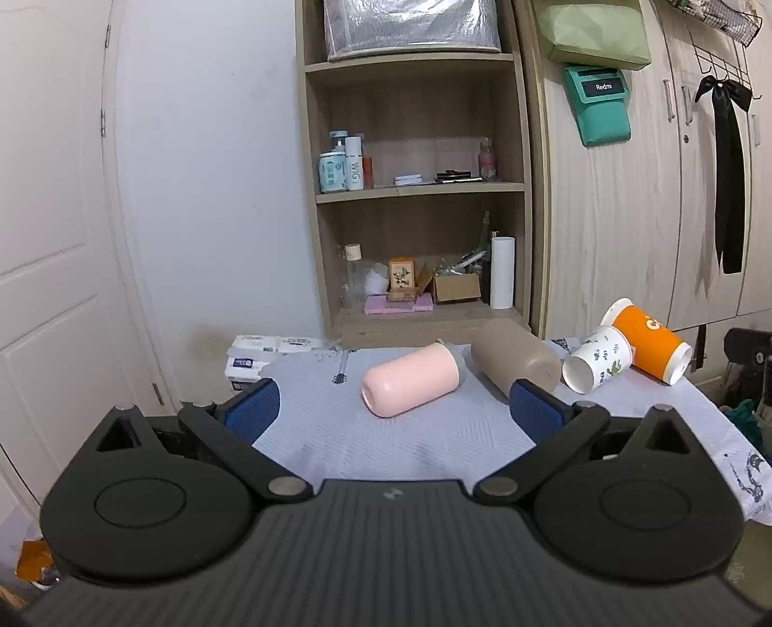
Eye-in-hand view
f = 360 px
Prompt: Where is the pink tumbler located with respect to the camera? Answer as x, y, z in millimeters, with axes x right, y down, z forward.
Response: [42, 86, 404]

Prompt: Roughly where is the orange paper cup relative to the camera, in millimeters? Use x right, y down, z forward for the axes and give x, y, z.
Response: [365, 78, 375]

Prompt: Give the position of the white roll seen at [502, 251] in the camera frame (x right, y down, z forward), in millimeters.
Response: [276, -116, 858]

